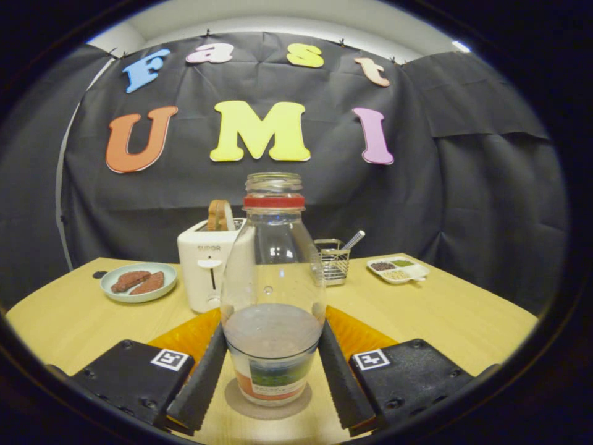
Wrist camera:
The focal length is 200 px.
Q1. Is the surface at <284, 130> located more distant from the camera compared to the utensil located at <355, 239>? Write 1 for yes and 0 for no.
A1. 1

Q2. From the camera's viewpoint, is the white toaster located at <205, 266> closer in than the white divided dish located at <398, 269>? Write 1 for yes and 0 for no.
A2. 1

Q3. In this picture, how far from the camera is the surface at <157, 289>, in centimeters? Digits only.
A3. 29.8

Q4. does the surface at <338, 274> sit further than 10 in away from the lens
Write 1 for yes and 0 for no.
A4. 1

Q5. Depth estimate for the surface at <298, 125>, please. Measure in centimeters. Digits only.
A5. 65.7

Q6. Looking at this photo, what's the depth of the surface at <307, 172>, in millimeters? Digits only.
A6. 665

